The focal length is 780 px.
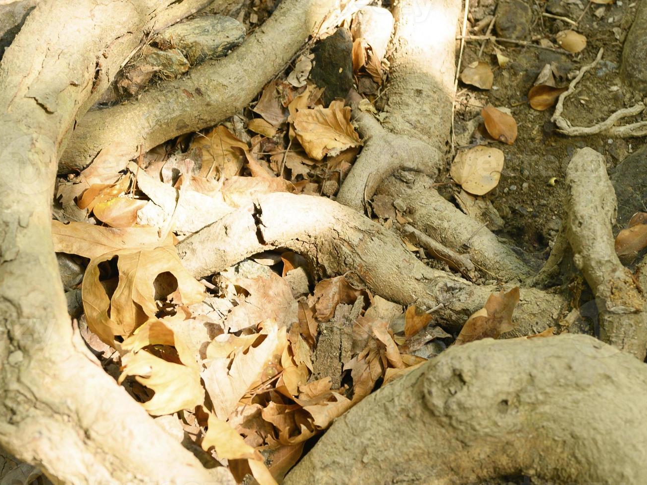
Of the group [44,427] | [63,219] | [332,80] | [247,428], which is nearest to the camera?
[44,427]

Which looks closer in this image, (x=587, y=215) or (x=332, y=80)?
(x=587, y=215)

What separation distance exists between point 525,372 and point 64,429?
1.07 meters

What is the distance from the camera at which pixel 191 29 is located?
10.6ft

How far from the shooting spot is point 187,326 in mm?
2527

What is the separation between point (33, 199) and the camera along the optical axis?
216 centimetres

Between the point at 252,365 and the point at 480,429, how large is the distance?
0.82m

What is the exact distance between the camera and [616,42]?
3.74m

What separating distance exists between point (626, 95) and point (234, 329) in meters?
2.16

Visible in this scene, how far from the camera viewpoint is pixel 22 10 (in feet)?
10.3

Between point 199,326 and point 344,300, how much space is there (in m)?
0.52

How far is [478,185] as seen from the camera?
10.8 feet

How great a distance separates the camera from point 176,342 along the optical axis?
2.31m

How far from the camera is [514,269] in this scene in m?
2.79

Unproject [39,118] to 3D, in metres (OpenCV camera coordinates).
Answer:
(-0.90, -0.39, 2.42)

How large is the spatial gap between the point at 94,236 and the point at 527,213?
1748 mm

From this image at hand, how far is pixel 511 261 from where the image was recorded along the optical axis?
111 inches

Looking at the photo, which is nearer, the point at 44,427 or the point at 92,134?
the point at 44,427

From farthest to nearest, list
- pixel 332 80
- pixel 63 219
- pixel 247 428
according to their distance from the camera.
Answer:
pixel 332 80 > pixel 63 219 > pixel 247 428

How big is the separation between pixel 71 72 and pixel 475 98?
187 centimetres

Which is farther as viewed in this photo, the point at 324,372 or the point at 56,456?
the point at 324,372

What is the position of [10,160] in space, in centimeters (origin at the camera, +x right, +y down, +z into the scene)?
(-91, -24, 223)

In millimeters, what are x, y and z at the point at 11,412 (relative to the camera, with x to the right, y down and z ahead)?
(-713, 388, 1747)
